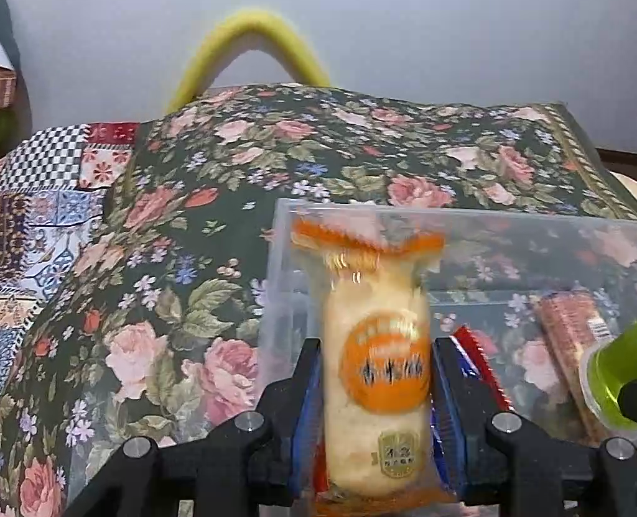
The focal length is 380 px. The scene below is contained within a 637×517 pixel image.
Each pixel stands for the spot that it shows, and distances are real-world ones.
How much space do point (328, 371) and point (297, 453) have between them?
1.18 inches

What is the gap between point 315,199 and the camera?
296 mm

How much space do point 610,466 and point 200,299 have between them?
228mm

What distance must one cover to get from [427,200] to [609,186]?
262 millimetres

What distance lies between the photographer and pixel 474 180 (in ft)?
1.215

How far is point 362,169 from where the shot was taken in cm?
33.1

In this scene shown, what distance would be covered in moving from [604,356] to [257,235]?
0.750ft

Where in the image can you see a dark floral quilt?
[354, 142]

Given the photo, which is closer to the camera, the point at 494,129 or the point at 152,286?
the point at 152,286

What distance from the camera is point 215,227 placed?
27.9 cm

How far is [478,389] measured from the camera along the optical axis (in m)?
0.086

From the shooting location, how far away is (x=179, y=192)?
0.338 metres

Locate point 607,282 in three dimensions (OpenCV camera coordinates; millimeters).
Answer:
(223, 20, 235)

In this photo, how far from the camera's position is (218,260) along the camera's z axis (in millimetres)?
256

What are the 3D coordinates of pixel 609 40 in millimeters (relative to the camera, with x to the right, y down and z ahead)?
(1191, -945, 1066)

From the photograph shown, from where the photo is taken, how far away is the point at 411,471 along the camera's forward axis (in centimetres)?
9.2

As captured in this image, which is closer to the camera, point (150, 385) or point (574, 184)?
point (150, 385)

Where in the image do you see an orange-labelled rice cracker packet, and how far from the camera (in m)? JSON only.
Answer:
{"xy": [376, 379], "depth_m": 0.096}

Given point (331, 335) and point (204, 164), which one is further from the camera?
point (204, 164)
